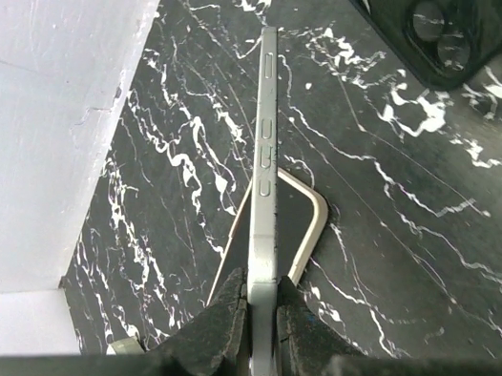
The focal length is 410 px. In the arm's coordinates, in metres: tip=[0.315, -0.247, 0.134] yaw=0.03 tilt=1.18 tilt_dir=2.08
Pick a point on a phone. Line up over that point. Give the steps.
Phone: at (301, 202)
Where the gripper would land: (420, 277)
Offset right in the image: about -0.079 m
Offset up in the image: about 0.049 m
Image right, in the arm's axes = (cos(yaw), sin(yaw)) = (cos(0.03), sin(0.03)) = (1.000, 0.030)
Image up, in the arm's axes = (-sin(yaw), cos(yaw)) = (-0.030, 1.000)
Move = offset right * image right + offset up * image up = -0.079 * (1.000, 0.030) + 0.049 * (-0.030, 1.000) = (-0.080, 0.047) m
Target = tip + move = (0.315, -0.247) + (-0.080, 0.047) = (0.235, -0.200) m
Length of the move = sqrt((-0.080)^2 + 0.047^2) = 0.093 m
Lined up before the move (within 0.02 m)? 0.093 >= 0.02, so no
